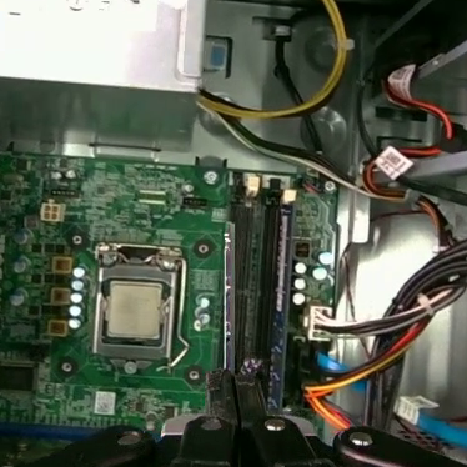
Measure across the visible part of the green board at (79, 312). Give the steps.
Physical span: about 15.9 cm
Opposite edges: (72, 426), (89, 159)
Apparent span = sqrt((89 - 72)^2 + (426 - 159)^2) = 268 px
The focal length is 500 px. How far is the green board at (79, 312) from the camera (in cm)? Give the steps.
Depth = focal length * physical span / apparent span = 500 * 15.9 / 268 = 29.7 cm
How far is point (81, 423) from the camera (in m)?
0.291
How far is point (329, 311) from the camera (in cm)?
27.7
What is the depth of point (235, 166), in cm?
31.1
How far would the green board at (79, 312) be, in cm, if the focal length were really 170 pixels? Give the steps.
Depth = focal length * physical span / apparent span = 170 * 15.9 / 268 = 10.1 cm
